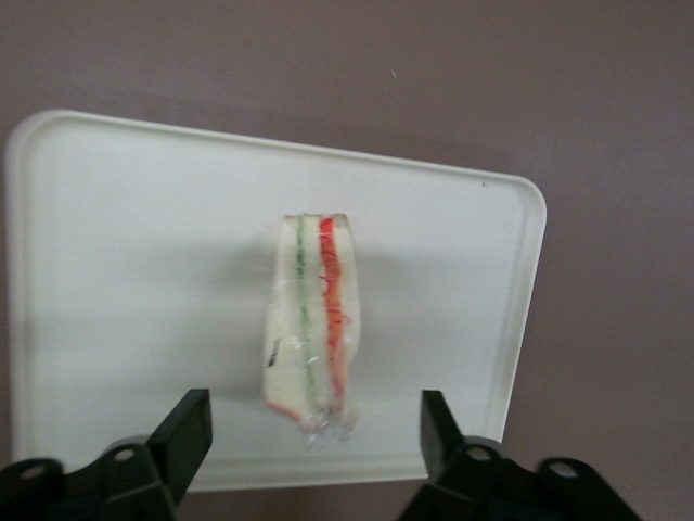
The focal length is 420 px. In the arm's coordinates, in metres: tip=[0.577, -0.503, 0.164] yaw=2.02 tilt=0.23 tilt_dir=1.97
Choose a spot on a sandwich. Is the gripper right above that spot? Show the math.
Sandwich: pixel (309, 338)
Where the gripper would land: (293, 326)
Gap right in the picture ≈ 0.009 m
Gap up in the picture ≈ -0.007 m
Picture right, in the arm's axes = (cos(yaw), sin(yaw)) = (cos(2.02), sin(2.02)) = (-0.434, 0.901)
Picture up, in the arm's axes = (-sin(yaw), cos(yaw)) = (-0.901, -0.434)
Move = gap right × picture right + gap up × picture up = 0.009 × (-0.434, 0.901) + (-0.007) × (-0.901, -0.434) = (0.002, 0.011) m
Goal = tip + move = (0.577, -0.503) + (0.002, 0.011) = (0.579, -0.492) m
Distance to move = √(0.002² + 0.011²) = 0.011 m
Lined up (within 0.02 m)? 0.011 < 0.02, so yes
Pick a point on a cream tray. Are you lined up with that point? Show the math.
Cream tray: pixel (130, 272)
Where the gripper would land: (293, 326)
Gap right in the picture ≈ -0.102 m
Gap up in the picture ≈ 0.028 m
Picture right, in the arm's axes = (cos(yaw), sin(yaw)) = (cos(2.02), sin(2.02)) = (-0.434, 0.901)
Picture up, in the arm's axes = (-sin(yaw), cos(yaw)) = (-0.901, -0.434)
Move = gap right × picture right + gap up × picture up = -0.102 × (-0.434, 0.901) + 0.028 × (-0.901, -0.434) = (0.019, -0.104) m
Goal = tip + move = (0.577, -0.503) + (0.019, -0.104) = (0.596, -0.607) m
Distance to move = √(0.019² + (-0.104)²) = 0.106 m
Lined up (within 0.02 m)? 0.106 ≥ 0.02, so no
